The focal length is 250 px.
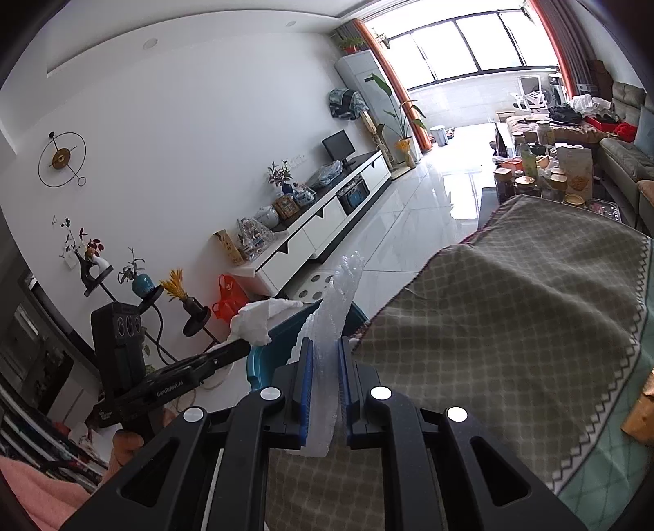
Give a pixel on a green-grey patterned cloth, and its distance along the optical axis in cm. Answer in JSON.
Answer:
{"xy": [511, 319], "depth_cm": 16.2}

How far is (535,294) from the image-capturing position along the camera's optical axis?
0.15 meters

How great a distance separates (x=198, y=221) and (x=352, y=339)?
1668 mm

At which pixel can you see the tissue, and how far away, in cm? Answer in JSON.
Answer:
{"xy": [262, 323], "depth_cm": 21.9}

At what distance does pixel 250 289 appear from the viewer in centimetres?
171.9

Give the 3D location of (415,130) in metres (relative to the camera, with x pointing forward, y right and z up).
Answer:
(2.817, 1.258, 2.062)

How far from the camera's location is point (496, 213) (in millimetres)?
270

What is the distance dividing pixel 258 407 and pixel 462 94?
4911 mm

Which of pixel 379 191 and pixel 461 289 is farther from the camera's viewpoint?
pixel 379 191

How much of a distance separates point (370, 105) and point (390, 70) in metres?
0.76

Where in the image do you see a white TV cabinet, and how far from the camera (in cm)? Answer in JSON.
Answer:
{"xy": [319, 229], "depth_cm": 190.6}

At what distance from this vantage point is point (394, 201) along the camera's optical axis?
2.26 meters

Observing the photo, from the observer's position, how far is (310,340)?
116mm

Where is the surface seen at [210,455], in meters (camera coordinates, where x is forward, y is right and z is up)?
(0.058, -0.035, -0.053)

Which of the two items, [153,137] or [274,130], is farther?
[274,130]

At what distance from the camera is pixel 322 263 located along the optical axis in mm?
1928

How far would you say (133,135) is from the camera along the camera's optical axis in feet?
3.71

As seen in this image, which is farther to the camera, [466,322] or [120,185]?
[120,185]

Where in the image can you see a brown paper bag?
[642, 413]

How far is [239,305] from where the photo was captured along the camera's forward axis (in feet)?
5.28

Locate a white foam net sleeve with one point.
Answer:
(335, 302)

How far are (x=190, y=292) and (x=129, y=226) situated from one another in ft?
2.04
